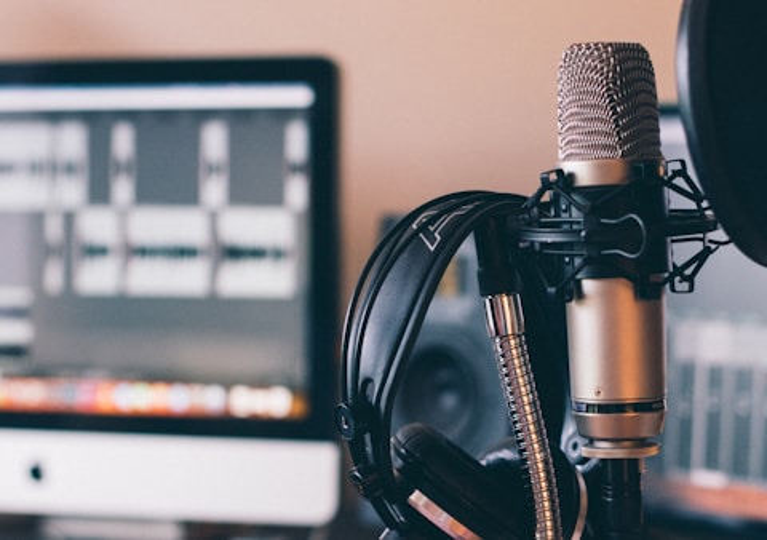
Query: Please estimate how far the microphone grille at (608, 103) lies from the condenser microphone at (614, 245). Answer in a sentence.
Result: A string stretched from the microphone grille at (608, 103) to the condenser microphone at (614, 245) would measure 7.0cm.
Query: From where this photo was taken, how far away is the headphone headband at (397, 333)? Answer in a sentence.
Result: Seen from the camera, the headphone headband at (397, 333) lies at a depth of 72.1cm.
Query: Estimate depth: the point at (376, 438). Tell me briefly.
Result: The camera depth at the point at (376, 438) is 72.3cm.
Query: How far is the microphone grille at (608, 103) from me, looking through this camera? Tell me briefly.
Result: The depth of the microphone grille at (608, 103) is 75.0cm.
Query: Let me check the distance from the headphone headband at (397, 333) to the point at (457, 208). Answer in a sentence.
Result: As the crow flies, the headphone headband at (397, 333) to the point at (457, 208) is 6.8cm.
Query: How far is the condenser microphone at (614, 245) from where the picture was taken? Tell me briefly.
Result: The condenser microphone at (614, 245) is at a depth of 72.7cm.
